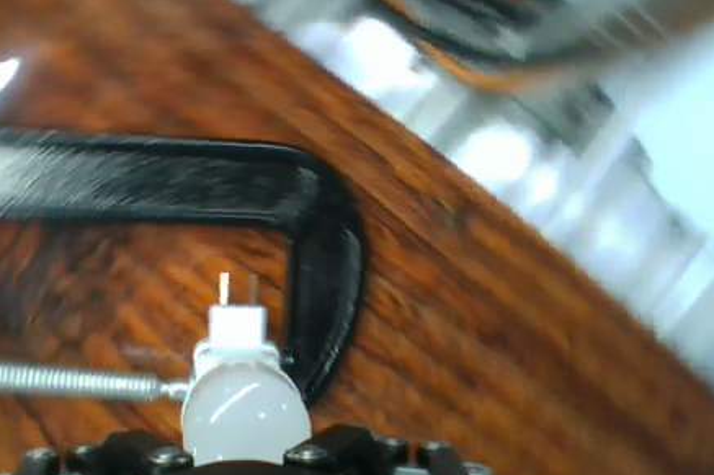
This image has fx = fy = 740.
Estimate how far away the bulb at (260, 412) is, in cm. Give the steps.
Real span ~ 4.8 cm
Opposite edges: (183, 414), (305, 411)
Apparent span = sqrt((305 - 183)**2 + (414 - 411)**2) = 122 px
Distance from the camera = focal length * real span / apparent span = 740 * 4.8 / 122 = 29.1 cm
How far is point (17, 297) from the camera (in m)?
0.379
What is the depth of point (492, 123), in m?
0.389
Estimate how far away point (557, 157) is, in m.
0.390
